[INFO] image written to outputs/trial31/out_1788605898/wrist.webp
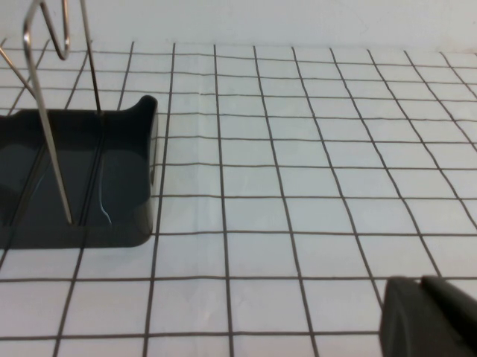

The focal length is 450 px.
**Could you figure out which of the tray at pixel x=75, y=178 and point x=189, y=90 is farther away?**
That would be point x=189, y=90.

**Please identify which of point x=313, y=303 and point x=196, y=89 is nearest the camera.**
It looks like point x=313, y=303 is nearer.

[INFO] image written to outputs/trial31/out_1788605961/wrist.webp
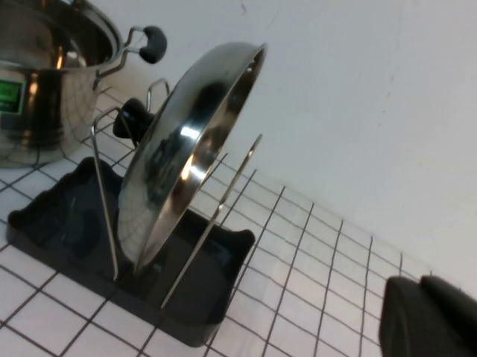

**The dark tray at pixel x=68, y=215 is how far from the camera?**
17.6 in.

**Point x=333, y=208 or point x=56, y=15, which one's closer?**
Looks like point x=56, y=15.

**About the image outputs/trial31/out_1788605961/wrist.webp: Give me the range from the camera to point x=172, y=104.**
12.1 in or so.

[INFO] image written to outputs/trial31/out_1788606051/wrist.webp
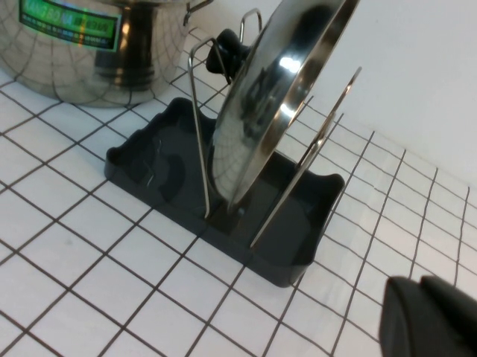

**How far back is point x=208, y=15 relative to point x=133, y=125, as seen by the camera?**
Something like 6.8 in.

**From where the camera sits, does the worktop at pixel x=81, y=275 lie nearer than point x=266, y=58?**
no

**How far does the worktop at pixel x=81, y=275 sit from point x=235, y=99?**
About 6.9 in, straight-line.

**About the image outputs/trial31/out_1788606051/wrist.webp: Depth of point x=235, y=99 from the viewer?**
The camera is 11.8 in from point x=235, y=99.

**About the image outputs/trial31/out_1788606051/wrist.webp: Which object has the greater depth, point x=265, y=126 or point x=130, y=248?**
Point x=130, y=248 is more distant.

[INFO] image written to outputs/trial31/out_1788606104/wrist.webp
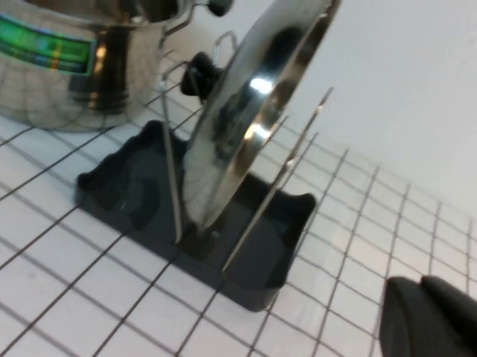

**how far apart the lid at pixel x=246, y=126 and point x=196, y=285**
They're about 6.7 in apart.

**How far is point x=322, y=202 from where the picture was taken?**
It's 21.2 in away.

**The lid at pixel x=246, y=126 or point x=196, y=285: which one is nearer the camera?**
The lid at pixel x=246, y=126 is closer to the camera.

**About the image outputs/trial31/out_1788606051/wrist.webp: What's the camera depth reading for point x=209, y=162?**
Point x=209, y=162 sits about 13.6 in away.

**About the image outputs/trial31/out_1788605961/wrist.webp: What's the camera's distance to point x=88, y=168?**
Roughly 19.6 in from the viewpoint.

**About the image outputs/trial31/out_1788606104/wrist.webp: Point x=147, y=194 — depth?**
Point x=147, y=194 sits about 17.5 in away.

